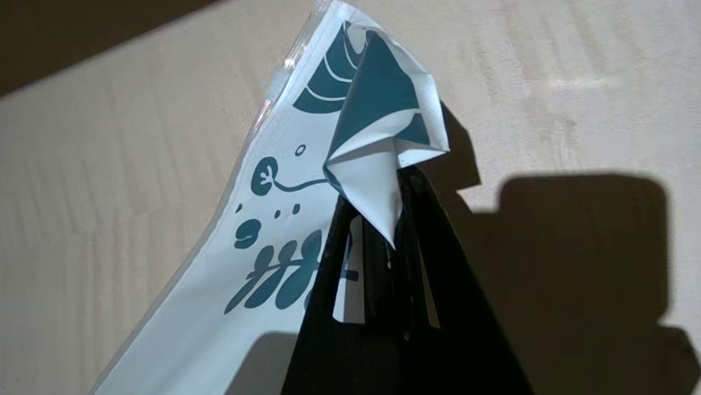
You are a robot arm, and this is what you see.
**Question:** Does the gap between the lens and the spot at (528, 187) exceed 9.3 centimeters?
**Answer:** Yes

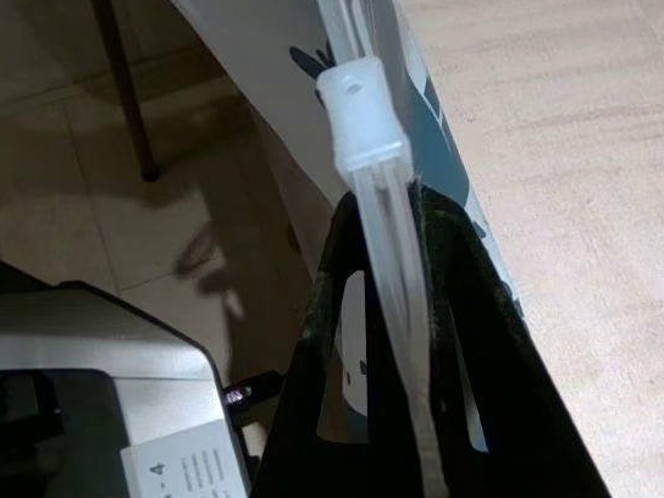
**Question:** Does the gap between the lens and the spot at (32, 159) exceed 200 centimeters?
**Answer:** No

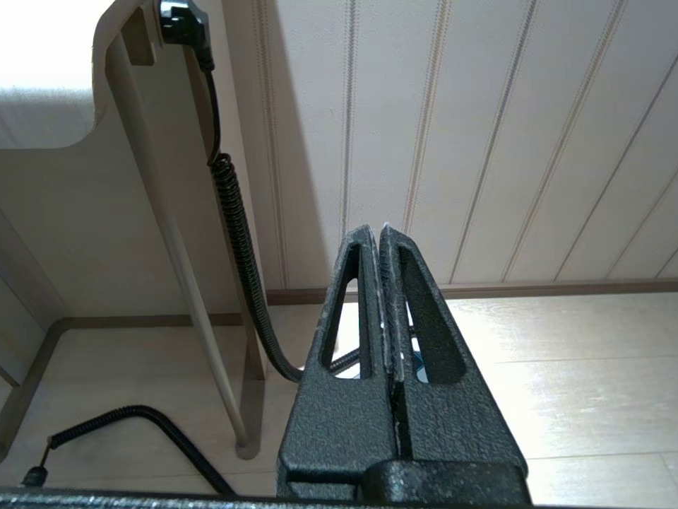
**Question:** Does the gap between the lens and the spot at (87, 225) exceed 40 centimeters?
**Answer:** Yes

